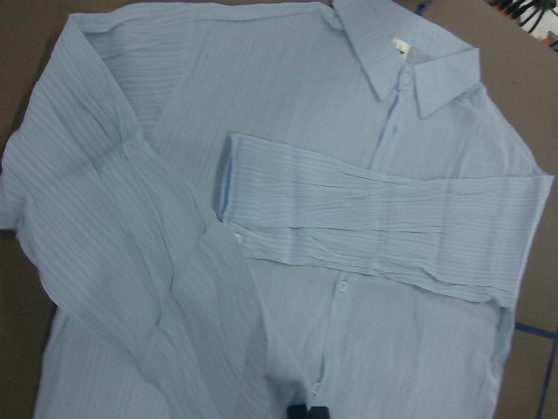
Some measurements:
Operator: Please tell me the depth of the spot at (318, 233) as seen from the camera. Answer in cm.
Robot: 43.3 cm
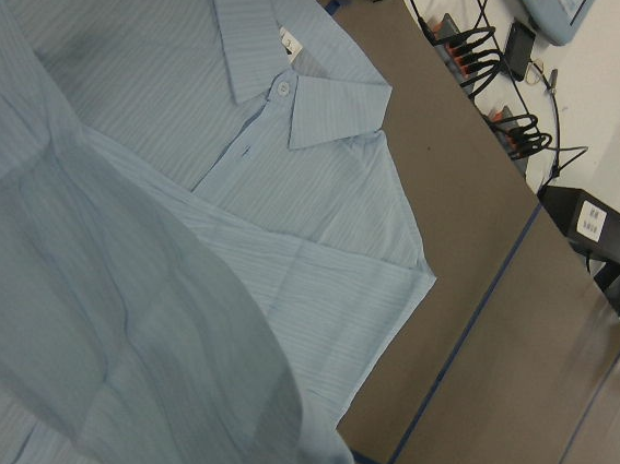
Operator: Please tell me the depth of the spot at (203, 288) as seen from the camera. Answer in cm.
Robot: 27.1 cm
